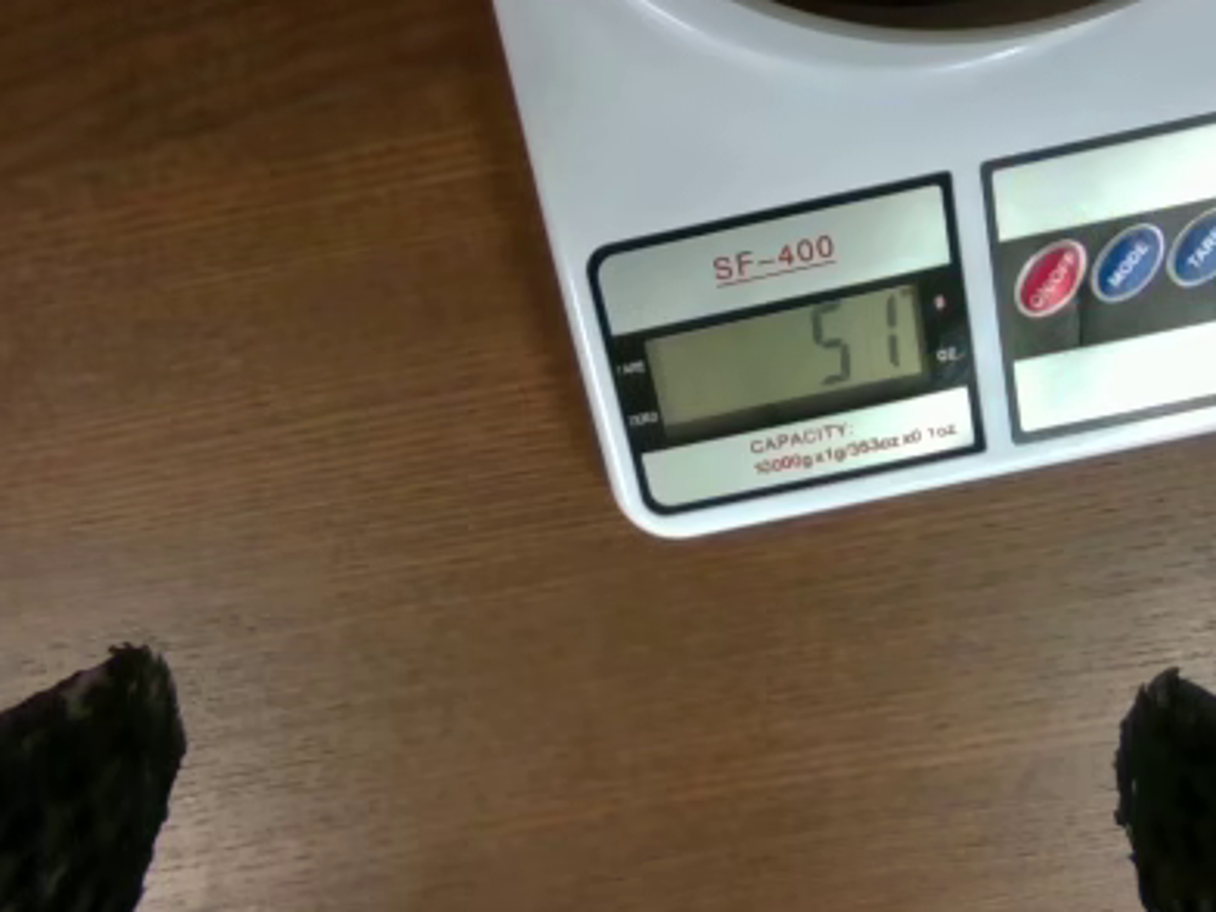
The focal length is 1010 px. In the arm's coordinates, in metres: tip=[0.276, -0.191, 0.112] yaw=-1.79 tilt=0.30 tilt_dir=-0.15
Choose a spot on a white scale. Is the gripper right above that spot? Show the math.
White scale: at (953, 262)
Going straight down, the gripper lands at: (676, 459)
Error right in the picture ~ 0.052 m
Error up in the picture ~ 0.039 m
Picture right, in the arm's axes = (cos(yaw), sin(yaw)) = (cos(-1.79), sin(-1.79)) = (-0.217, -0.976)
Picture up, in the arm's axes = (-sin(yaw), cos(yaw)) = (0.976, -0.217)
Move = error right * picture right + error up * picture up = 0.052 * (-0.217, -0.976) + 0.039 * (0.976, -0.217) = (0.027, -0.059) m
New position = tip + move = (0.276, -0.191) + (0.027, -0.059) = (0.303, -0.250) m
Distance to move = sqrt(0.027**2 + (-0.059)**2) = 0.065 m
Lined up (within 0.02 m)? 0.065 >= 0.02, so no
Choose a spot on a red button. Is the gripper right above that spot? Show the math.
Red button: at (1056, 271)
Going straight down, the gripper lands at: (676, 459)
Error right in the picture ~ 0.071 m
Error up in the picture ~ 0.037 m
Picture right, in the arm's axes = (cos(yaw), sin(yaw)) = (cos(-1.79), sin(-1.79)) = (-0.217, -0.976)
Picture up, in the arm's axes = (-sin(yaw), cos(yaw)) = (0.976, -0.217)
Move = error right * picture right + error up * picture up = 0.071 * (-0.217, -0.976) + 0.037 * (0.976, -0.217) = (0.021, -0.077) m
New position = tip + move = (0.276, -0.191) + (0.021, -0.077) = (0.297, -0.268) m
Distance to move = sqrt(0.021**2 + (-0.077)**2) = 0.080 m
Lined up (within 0.02 m)? 0.080 >= 0.02, so no
